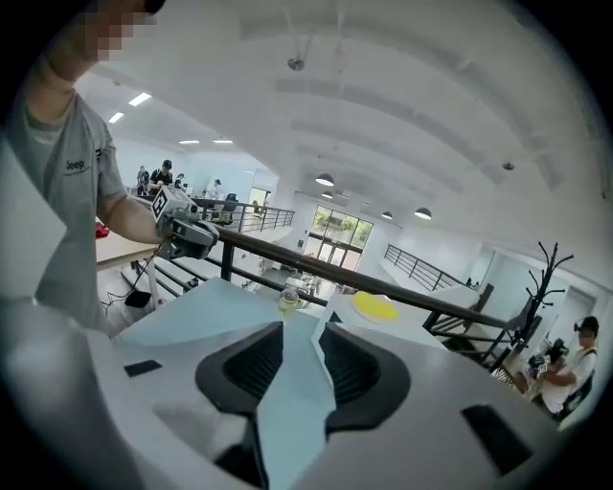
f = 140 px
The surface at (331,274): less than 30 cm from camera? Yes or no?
no
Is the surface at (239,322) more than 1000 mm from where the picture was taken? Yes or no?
no
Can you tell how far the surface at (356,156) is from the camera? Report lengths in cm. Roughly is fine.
That's 385 cm.
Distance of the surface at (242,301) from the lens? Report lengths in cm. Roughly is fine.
The camera is 65 cm from the surface at (242,301).
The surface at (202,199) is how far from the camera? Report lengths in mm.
It's 1908 mm away.
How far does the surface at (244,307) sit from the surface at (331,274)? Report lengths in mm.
463 mm or so.
